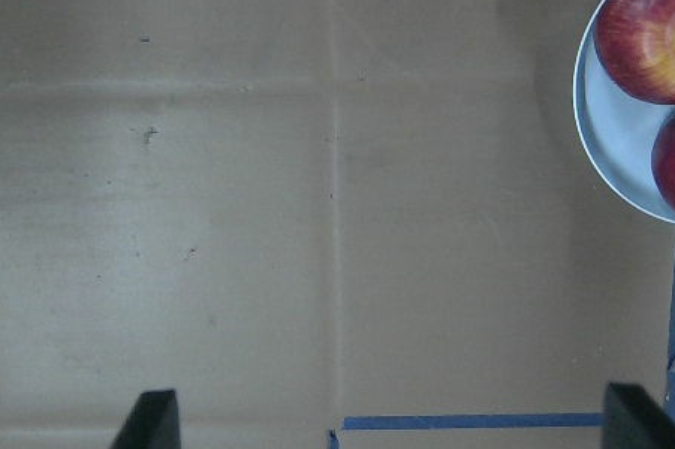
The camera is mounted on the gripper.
Say whether the apple @ (672, 29) is less than 24 inches from the pincer tips. Return a boolean. true
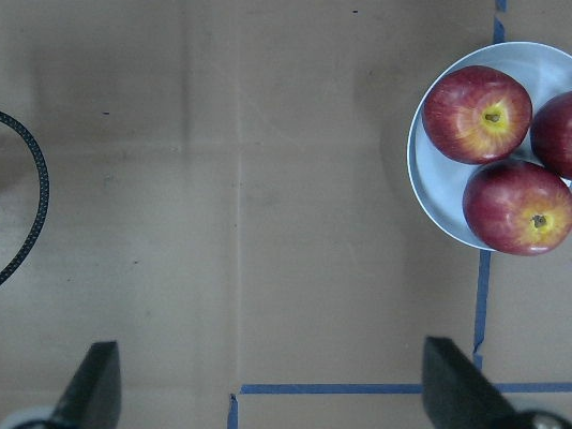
Say whether the apple @ (478, 109) is less than 21 inches from the pincer tips. Return a boolean. true
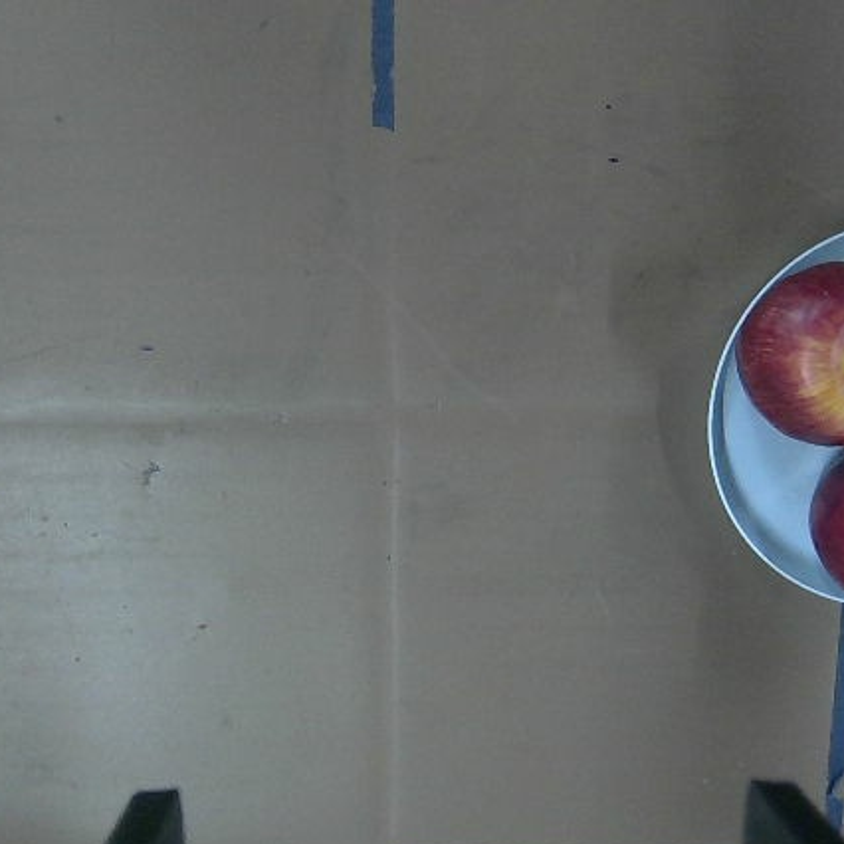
Say whether the apple @ (837, 345) is less than 4.8 inches from the pincer tips. Return a boolean. false
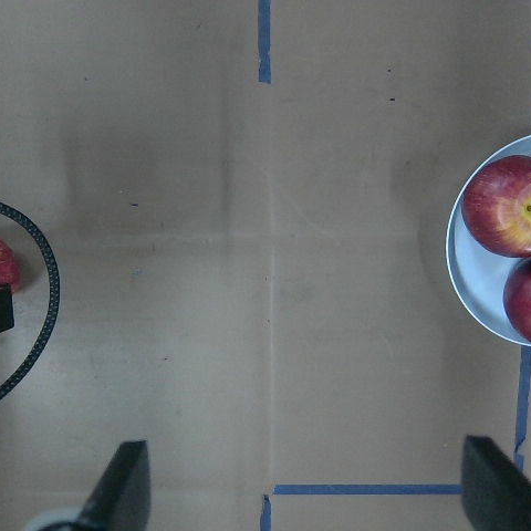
Say whether the apple @ (519, 201) is less than 4.7 inches from the pincer tips. Return a boolean. false
